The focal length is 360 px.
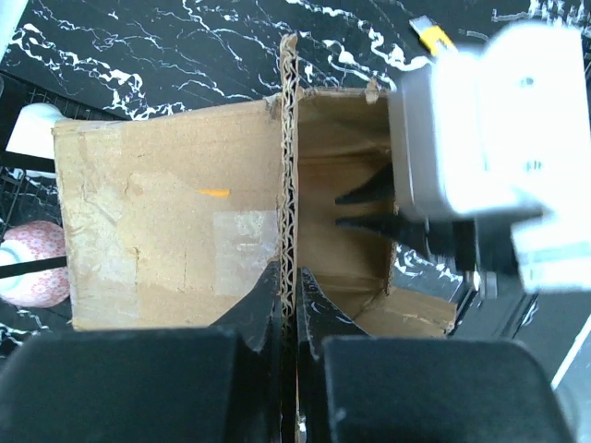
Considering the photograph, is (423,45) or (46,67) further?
(46,67)

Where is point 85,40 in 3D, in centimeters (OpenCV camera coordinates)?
(-29.5, -25.8, 49.7)

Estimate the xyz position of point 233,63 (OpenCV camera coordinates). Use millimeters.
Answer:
(-83, -211, 467)

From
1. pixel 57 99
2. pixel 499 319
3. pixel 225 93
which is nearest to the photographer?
pixel 499 319

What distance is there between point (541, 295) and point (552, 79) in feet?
1.360

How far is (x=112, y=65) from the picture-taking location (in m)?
0.492

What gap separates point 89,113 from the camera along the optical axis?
49.5cm

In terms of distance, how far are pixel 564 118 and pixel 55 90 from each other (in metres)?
0.607

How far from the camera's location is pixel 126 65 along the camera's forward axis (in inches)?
19.24

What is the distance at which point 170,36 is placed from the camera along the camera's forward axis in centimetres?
47.9

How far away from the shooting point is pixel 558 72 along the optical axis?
3.35 inches

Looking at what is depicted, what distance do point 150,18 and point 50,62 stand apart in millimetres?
160

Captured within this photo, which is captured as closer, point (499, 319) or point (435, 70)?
point (435, 70)

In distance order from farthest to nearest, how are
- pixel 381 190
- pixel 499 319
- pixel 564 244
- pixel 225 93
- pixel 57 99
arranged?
pixel 57 99 > pixel 225 93 > pixel 499 319 > pixel 381 190 > pixel 564 244

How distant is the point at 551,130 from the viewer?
8.5 cm

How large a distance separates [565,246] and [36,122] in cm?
54.8

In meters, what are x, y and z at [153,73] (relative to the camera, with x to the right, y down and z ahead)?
(-0.194, -0.205, 0.483)

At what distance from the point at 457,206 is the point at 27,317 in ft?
2.045

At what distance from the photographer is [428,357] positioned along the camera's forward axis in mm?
33

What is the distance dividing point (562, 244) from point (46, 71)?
63.6cm

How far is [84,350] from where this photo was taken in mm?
34

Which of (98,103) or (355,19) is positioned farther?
(98,103)

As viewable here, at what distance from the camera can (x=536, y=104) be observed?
8.4 cm
